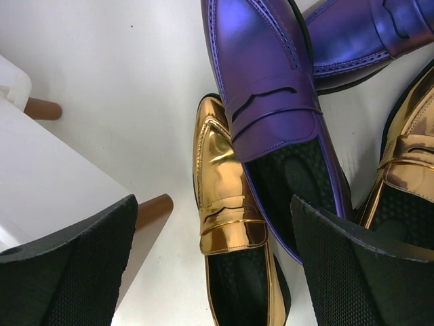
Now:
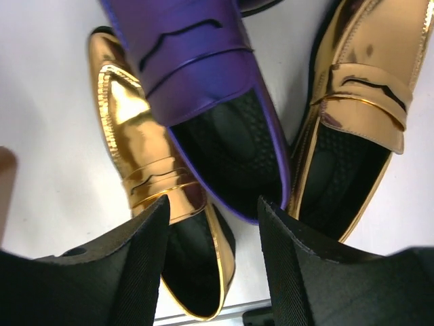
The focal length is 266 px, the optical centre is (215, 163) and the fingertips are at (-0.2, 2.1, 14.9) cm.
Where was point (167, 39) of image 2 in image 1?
[255, 99]
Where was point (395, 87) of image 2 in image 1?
out of view
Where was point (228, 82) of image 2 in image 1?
[296, 131]
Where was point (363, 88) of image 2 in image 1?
[431, 157]
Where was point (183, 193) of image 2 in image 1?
[247, 227]
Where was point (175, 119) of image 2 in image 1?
[250, 156]
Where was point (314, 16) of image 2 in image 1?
[390, 97]
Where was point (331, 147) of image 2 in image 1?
[402, 217]
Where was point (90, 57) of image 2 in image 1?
[199, 112]
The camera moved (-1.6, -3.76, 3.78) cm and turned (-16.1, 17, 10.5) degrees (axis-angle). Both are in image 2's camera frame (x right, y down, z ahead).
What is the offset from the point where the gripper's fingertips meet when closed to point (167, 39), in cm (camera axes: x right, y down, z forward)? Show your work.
In image 1: (255, 99)
Lens distortion: small
Without the rotation = (255, 99) rotated by (16.1, -17, -10.5) degrees = (154, 11)
Parallax in y = 11 − 39 = -28 px
Pixels from centre = 11 − 163 = -152 px
Depth = (focal length × move down − pixels from centre × move ahead) / parallax = (266 × (-3.76) − (-152) × 3.78) / (-28) = (-1000.16 − (-574.56)) / (-28) = -425.6 / (-28) = 15.2 cm
Right of the camera = (x − centre x) × depth / focal length = (167 − 215) × 15.2 / 266 = -2.7 cm
Down from the camera = (y − centre y) × depth / focal length = (39 − 163) × 15.2 / 266 = -7.1 cm
Offset = (right, down, depth) − fingertips = (-2.7, -7.1, 15.2) − (-0.2, 2.1, 14.9) = (-2.5, -9.2, 0.3) cm
Between the fingers? no
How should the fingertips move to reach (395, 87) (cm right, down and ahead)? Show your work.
In image 1: out of view, so can't triangulate
Depth ≈ 20.4 cm
Right of the camera ≈ 14.0 cm
Down from the camera ≈ -5.9 cm
Offset = (right, down, depth) − fingertips = (14.0, -5.9, 20.4) − (-0.2, 2.1, 14.9) = (14.2, -8.0, 5.5) cm
Between the fingers? no
